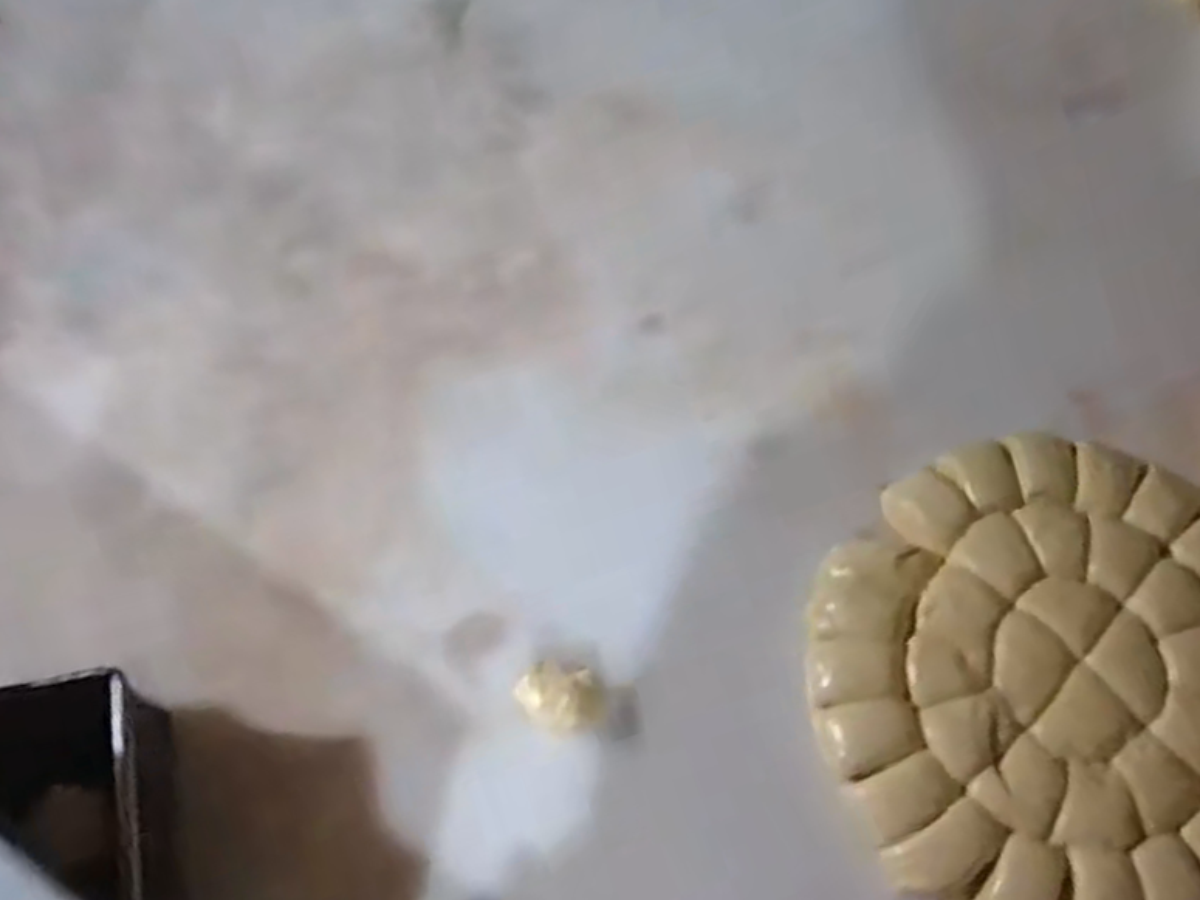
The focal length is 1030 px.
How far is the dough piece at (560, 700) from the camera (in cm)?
57.8
